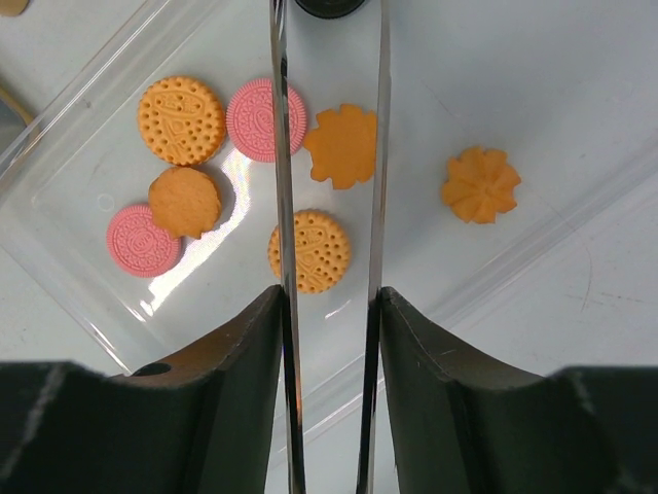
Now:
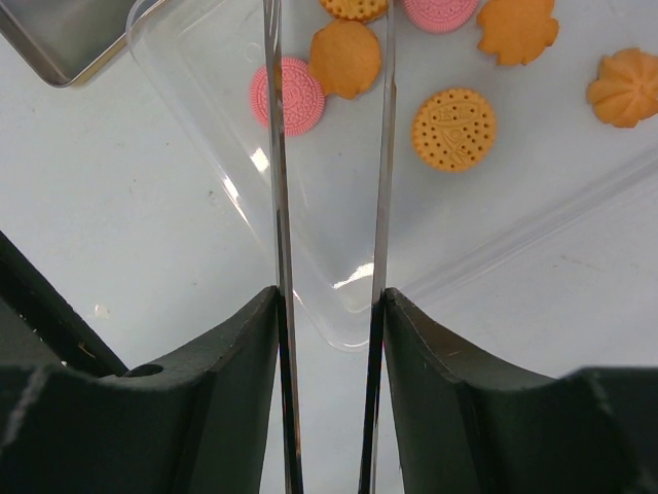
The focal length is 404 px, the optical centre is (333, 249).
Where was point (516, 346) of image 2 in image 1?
hidden
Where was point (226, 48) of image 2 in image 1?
[82, 201]
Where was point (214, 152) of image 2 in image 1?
[91, 297]
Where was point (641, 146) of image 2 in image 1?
[510, 239]
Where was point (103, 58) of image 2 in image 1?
out of view
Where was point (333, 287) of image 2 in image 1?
hidden
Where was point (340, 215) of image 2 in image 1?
hidden
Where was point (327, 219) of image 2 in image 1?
hidden
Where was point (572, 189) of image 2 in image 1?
[448, 289]
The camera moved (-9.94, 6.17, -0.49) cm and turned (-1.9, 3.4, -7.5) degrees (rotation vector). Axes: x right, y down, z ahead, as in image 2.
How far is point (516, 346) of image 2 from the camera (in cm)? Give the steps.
Same point in image 1: hidden, so can't triangulate
Estimated depth ≈ 28.1 cm
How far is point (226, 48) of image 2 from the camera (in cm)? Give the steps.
Same point in image 1: (82, 201)
Lens distortion: small
Corrected for the turn = (82, 201) rotated by (1.9, -3.4, 7.5) degrees = (56, 150)
Shift in x = 56 - 226 = -170 px
Pixels from centre = 56 - 333 = -277 px
Depth = (focal length · move right - pixels from centre · move ahead) / shift = (404 · (-9.94) - (-277) · (-0.49)) / (-170) = (-4015.76 - 135.73) / (-170) = -4151.49 / (-170) = 24.4 cm
